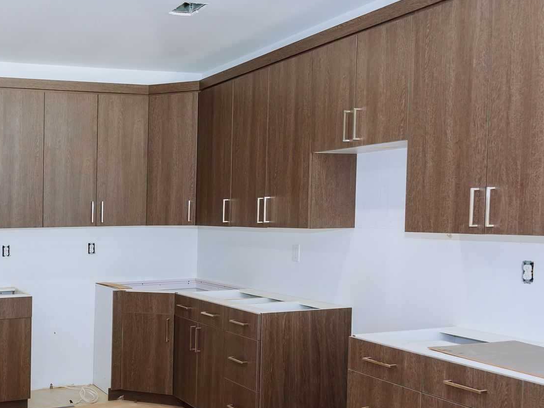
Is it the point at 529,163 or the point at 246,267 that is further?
the point at 246,267

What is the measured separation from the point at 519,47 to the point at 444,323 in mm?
1461

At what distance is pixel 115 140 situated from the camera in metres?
5.29

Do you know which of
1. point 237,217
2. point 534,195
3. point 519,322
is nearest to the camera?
point 534,195

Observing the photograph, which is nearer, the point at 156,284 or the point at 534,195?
the point at 534,195

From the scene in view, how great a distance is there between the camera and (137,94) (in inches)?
211

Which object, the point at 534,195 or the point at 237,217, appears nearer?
the point at 534,195

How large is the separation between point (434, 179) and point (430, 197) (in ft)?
0.27

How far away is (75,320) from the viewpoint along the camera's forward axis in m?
5.48

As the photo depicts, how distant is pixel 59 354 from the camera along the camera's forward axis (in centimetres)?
542

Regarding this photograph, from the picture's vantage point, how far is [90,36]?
14.5 ft

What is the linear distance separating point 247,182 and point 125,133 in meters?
1.25

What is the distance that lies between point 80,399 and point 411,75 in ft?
11.4

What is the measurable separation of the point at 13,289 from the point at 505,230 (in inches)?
149

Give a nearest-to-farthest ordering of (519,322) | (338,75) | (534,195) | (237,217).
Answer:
(534,195)
(519,322)
(338,75)
(237,217)

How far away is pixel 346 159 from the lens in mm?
4204

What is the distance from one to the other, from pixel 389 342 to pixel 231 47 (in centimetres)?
258

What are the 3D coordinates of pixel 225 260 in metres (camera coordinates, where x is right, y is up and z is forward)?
(-0.38, -0.46, 5.56)

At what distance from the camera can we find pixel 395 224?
13.0ft

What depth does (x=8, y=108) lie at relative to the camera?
16.1ft

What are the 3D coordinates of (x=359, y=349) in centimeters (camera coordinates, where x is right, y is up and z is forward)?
(40, -68, 324)

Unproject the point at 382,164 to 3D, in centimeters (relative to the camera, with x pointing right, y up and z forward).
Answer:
(63, 23, 404)

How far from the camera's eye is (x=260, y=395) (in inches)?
157
